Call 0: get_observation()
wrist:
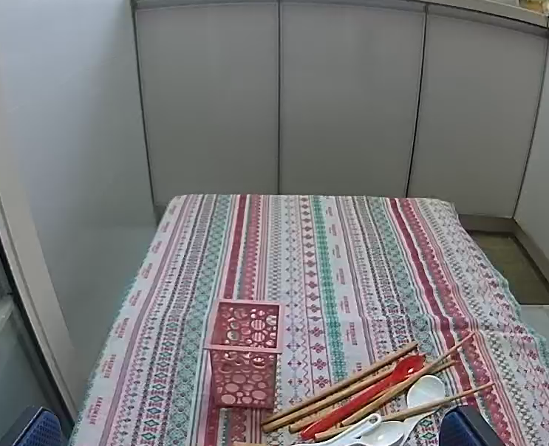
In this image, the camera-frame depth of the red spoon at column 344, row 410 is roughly 47.2 centimeters.
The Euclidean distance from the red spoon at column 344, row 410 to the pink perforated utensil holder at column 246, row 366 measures 12.7 centimeters.
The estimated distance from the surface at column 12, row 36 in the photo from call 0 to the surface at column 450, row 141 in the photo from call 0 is 119.0 centimeters.
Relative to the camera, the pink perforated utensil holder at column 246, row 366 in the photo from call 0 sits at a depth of 44.8 centimeters.
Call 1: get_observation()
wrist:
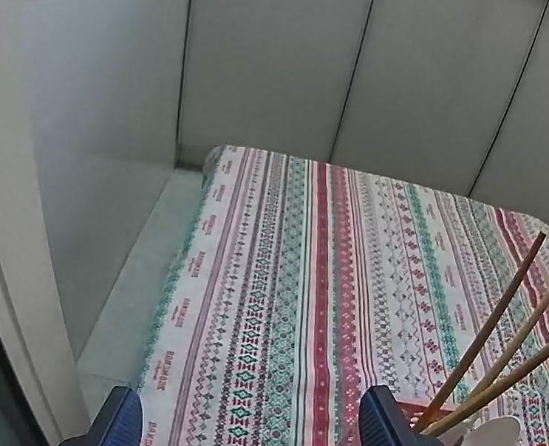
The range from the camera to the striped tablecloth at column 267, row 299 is 46.8 centimeters.
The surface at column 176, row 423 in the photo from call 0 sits 46.1 centimeters from the camera.
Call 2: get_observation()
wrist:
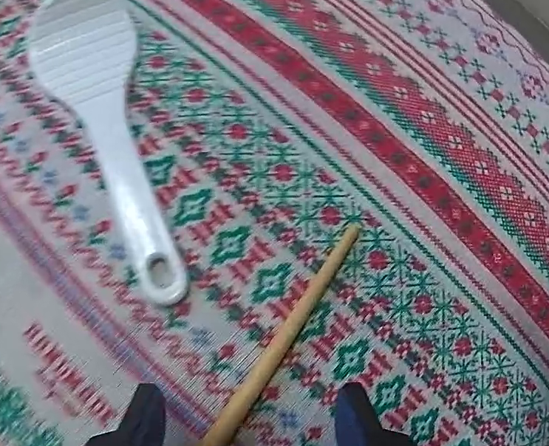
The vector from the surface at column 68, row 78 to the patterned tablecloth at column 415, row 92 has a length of 14.0 centimeters.
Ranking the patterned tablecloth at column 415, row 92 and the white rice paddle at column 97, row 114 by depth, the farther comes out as the patterned tablecloth.
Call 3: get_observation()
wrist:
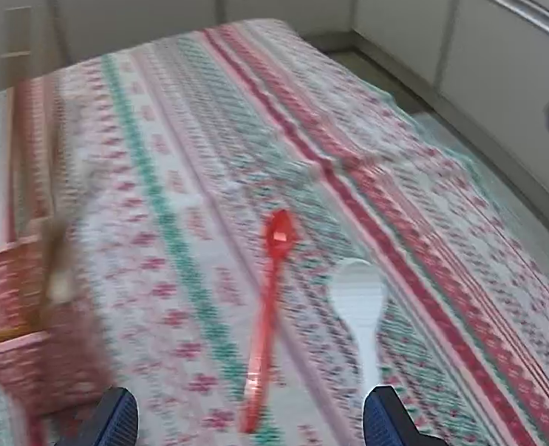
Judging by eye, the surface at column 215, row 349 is 31.5 centimeters from the camera.
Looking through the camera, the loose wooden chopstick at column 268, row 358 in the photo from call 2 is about 13.6 centimeters away.
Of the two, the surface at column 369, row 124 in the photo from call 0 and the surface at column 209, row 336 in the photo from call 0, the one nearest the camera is the surface at column 209, row 336 in the photo from call 0.
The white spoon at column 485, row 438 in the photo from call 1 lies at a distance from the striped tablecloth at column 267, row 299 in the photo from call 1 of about 27.6 centimeters.
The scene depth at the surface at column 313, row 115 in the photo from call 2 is 16.9 centimeters.
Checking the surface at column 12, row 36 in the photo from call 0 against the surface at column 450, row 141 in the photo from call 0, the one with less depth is the surface at column 12, row 36 in the photo from call 0.
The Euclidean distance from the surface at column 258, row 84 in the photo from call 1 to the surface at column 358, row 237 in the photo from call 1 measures 62.2 centimeters.
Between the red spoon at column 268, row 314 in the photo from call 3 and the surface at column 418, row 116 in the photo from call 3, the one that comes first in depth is the red spoon at column 268, row 314 in the photo from call 3.
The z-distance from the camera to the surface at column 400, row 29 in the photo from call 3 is 110.2 centimeters.
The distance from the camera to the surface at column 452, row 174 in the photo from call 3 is 45.0 centimeters.
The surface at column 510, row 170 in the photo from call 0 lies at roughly 135.0 centimeters from the camera.
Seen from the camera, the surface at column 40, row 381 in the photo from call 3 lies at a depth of 24.0 centimeters.
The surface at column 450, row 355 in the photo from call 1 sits 45.2 centimeters from the camera.
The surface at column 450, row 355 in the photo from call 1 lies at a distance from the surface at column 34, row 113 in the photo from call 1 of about 52.6 centimeters.
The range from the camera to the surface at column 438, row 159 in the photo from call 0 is 134.5 centimeters.
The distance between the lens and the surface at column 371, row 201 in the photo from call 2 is 16.2 centimeters.
